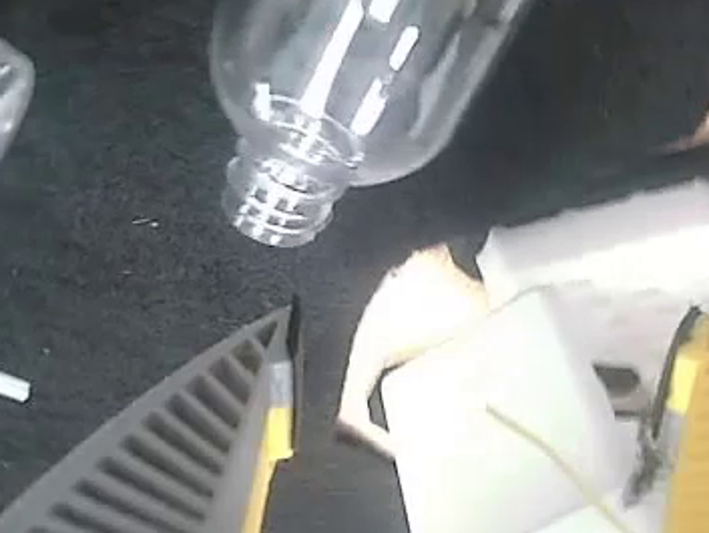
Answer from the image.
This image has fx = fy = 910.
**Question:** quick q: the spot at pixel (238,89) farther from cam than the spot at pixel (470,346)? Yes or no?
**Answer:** no

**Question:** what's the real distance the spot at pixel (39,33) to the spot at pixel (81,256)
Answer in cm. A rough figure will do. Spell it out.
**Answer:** five centimetres

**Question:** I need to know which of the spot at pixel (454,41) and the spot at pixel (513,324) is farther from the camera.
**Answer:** the spot at pixel (513,324)

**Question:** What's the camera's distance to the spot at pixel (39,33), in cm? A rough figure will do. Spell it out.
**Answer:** sixteen centimetres

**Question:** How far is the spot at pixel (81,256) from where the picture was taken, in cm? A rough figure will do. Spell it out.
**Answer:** nineteen centimetres

